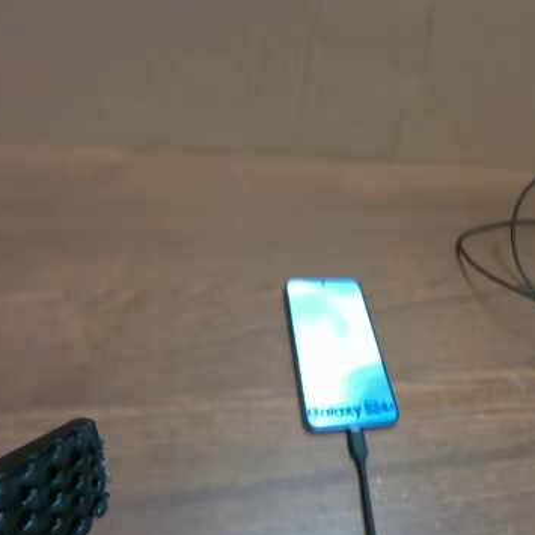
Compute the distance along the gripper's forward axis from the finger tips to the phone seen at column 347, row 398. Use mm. 234 mm
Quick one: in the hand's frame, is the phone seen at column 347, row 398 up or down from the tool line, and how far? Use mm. down: 189 mm
